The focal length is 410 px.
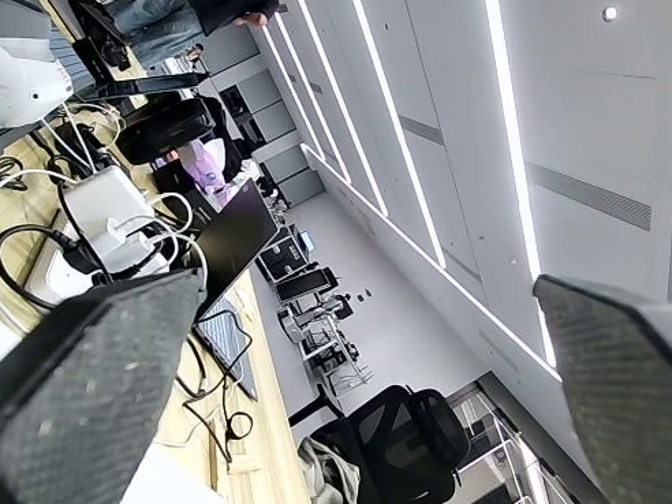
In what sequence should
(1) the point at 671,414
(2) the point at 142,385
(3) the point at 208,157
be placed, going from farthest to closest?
1. (3) the point at 208,157
2. (2) the point at 142,385
3. (1) the point at 671,414

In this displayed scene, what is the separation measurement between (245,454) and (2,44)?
60.7 centimetres

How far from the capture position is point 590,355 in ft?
0.231

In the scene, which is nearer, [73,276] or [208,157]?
[73,276]

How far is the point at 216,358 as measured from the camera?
0.797m

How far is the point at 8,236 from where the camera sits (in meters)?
0.431

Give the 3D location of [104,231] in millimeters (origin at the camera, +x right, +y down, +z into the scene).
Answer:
(-256, -22, 487)

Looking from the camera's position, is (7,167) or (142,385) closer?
(142,385)

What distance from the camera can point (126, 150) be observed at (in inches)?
38.38

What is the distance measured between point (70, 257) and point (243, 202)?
51.4 cm

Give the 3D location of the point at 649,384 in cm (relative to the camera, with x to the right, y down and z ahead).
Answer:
(4.7, 2.0, 5.8)

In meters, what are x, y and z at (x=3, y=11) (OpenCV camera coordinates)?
(-0.287, -0.207, 0.385)

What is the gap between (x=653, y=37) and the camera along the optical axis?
1.757 metres

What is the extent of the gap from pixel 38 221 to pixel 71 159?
18.3 centimetres

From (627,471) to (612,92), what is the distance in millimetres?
2567

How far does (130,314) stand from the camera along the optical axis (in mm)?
71

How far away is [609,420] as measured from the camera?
66mm

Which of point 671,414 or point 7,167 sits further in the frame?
point 7,167

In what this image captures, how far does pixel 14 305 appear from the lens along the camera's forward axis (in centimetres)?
38.7

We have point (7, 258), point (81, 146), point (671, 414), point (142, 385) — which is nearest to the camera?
point (671, 414)

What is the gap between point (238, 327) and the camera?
1.040 meters

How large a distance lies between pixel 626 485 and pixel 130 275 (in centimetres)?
52.2

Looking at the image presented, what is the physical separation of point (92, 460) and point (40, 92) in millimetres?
463
